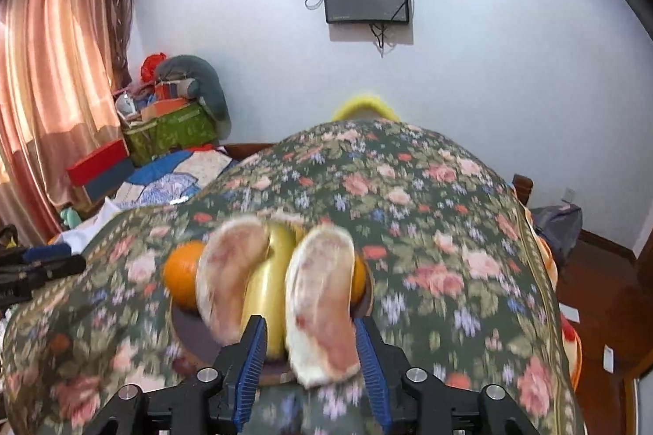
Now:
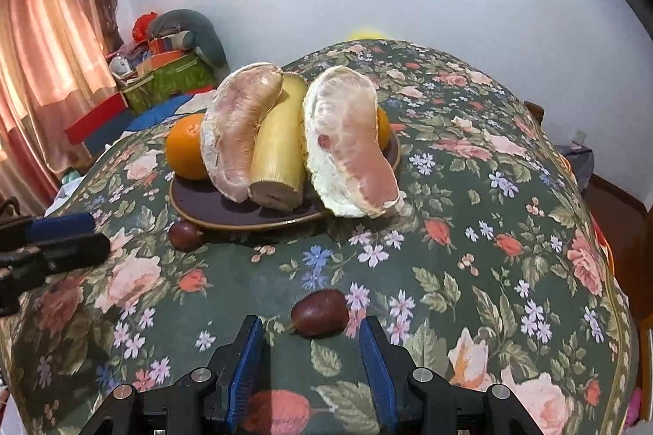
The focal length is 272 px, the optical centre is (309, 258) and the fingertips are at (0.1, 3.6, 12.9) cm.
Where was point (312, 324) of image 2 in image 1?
out of view
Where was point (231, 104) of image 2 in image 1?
[223, 260]
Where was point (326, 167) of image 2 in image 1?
[301, 341]
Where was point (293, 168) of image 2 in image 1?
[275, 330]
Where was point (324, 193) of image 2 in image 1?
[298, 363]
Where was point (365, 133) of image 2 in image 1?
[338, 307]
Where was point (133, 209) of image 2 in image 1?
[136, 321]
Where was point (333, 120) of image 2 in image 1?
[310, 300]
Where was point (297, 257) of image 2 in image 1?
[276, 402]
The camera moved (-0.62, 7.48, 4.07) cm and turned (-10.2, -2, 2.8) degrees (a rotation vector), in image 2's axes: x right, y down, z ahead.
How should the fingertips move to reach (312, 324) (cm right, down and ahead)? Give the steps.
In image 1: out of view, so can't triangulate
Estimated depth ~ 12.0 cm
Right of the camera = (x - centre x) * depth / focal length = (312 - 309) * 12.0 / 272 = 0.1 cm
Down from the camera = (y - centre y) * depth / focal length = (324 - 258) * 12.0 / 272 = 2.9 cm
Offset = (right, down, depth) - fingertips = (0.1, 2.9, 12.0) - (0.1, 3.6, 12.9) = (0.0, -0.7, -0.9) cm
Would the fingertips close on that exact spot? yes
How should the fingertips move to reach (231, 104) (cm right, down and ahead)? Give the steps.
In image 1: (223, 260)
Lens distortion: too large to triangulate
Estimated depth ~ 16.0 cm
Right of the camera ~ -5.3 cm
Down from the camera ~ -10.6 cm
Offset = (right, down, depth) - fingertips = (-5.3, -10.6, 16.0) - (0.1, 3.6, 12.9) = (-5.4, -14.2, 3.1) cm
Would the fingertips close on that exact spot? no
